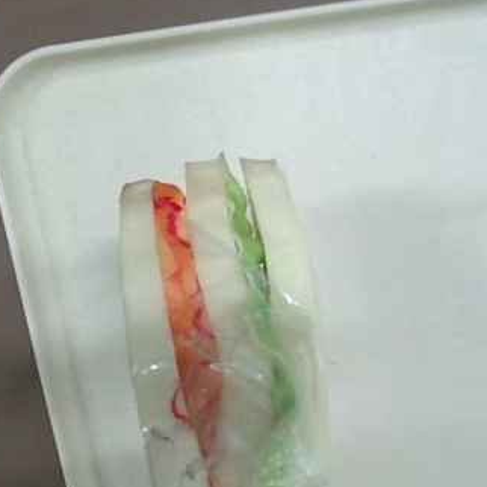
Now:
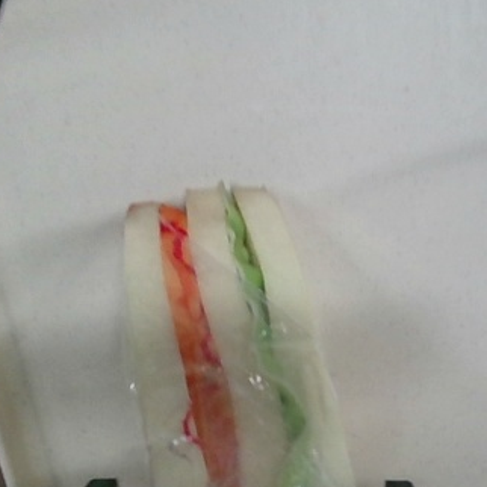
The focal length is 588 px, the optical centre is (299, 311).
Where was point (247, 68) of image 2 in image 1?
[257, 133]
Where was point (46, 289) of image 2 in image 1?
[94, 294]
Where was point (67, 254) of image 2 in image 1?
[112, 268]
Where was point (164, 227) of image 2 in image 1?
moved
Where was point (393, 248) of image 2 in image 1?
[362, 271]
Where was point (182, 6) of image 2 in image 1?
[210, 86]
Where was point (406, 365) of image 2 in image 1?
[369, 359]
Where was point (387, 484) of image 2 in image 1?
on the gripper
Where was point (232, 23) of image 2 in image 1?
[247, 100]
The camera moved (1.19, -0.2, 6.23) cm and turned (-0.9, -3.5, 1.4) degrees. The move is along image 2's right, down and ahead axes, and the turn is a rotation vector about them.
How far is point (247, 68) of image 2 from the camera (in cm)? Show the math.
In image 1: (257, 133)
Lens distortion: small
Without the rotation = (257, 133) rotated by (0.9, 3.5, -1.4) degrees = (288, 124)
Disparity in y = 124 - 68 = 56 px
Pixels from centre = 124 - 311 = -187 px
Depth = (focal length × move down - pixels from centre × move ahead) / disparity = (588 × (-0.2) - (-187) × 6.23) / 56 = (-117.6 - (-1165.01)) / 56 = 1047.41 / 56 = 18.7 cm
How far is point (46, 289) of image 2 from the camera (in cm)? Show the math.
In image 1: (94, 294)
Lens distortion: small
Without the rotation = (94, 294) rotated by (0.9, 3.5, -1.4) degrees = (133, 290)
Disparity in x = 133 - 46 = 87 px
Pixels from centre = 133 - 299 = -166 px
Depth = (focal length × move right - pixels from centre × move ahead) / disparity = (588 × 1.19 - (-166) × 6.23) / 87 = (699.72 - (-1034.18)) / 87 = 1733.9 / 87 = 19.9 cm
